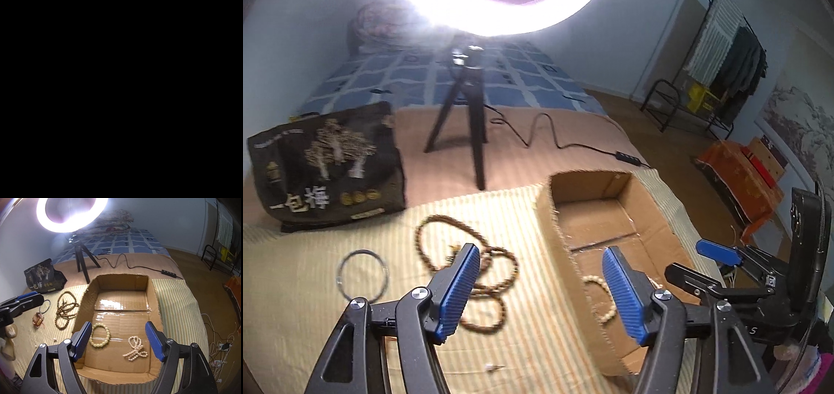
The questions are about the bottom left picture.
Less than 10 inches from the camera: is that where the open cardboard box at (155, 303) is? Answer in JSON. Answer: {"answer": true}
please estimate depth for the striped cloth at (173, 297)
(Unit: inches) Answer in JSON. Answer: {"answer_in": 10.5}
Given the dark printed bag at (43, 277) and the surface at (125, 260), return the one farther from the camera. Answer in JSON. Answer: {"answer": "surface at (125, 260)"}
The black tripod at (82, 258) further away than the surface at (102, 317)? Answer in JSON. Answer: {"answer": true}
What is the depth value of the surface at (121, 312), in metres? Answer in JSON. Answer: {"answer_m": 0.254}
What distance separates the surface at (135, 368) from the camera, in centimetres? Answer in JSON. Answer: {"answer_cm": 16.0}
